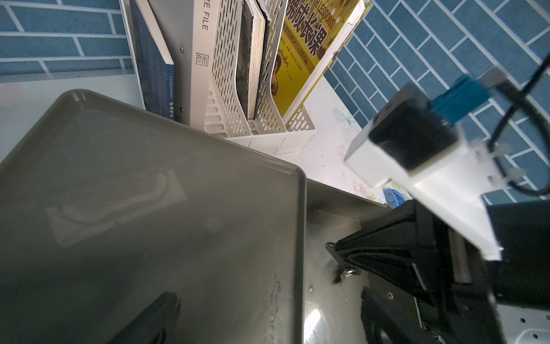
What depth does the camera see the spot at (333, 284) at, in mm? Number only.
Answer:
231
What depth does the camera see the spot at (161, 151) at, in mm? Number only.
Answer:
150
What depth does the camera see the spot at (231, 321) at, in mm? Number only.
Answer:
124
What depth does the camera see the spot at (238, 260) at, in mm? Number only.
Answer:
140
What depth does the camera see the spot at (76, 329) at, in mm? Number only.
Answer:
98
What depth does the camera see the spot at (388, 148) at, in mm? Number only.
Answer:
100
